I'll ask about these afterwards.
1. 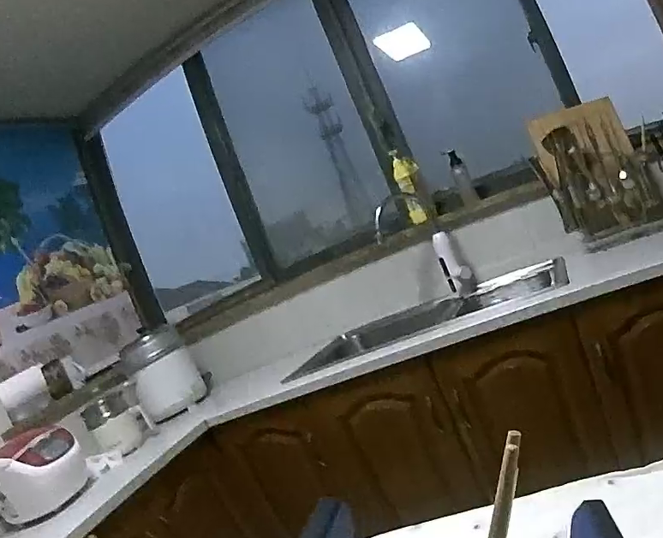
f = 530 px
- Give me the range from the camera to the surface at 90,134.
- 2.3 m.
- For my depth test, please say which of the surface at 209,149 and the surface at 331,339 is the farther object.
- The surface at 209,149.
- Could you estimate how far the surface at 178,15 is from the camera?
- 1.9 m, roughly.
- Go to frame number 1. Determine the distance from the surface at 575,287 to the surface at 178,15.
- approx 1.8 m
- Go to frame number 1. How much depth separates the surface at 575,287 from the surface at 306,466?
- It's 0.3 m deeper.
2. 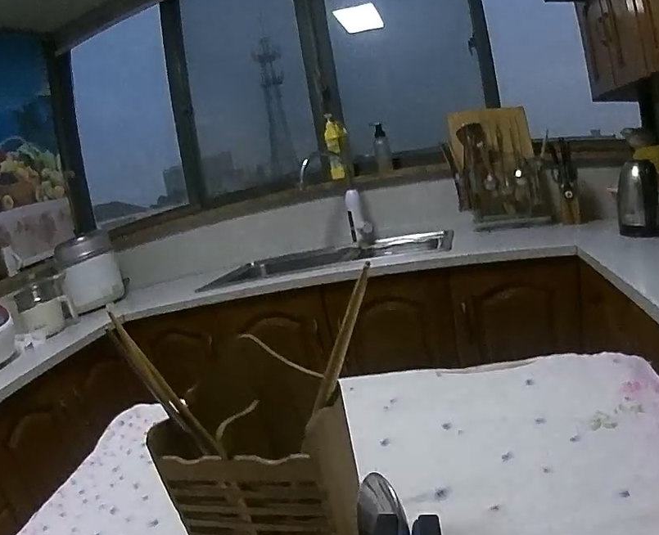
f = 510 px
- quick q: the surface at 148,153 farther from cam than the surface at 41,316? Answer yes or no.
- yes
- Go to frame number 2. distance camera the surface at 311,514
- The surface at 311,514 sits about 0.3 m away.
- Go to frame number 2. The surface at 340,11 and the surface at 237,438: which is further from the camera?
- The surface at 340,11, it's more distant.
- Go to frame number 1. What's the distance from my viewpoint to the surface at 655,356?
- The depth is 1.0 m.
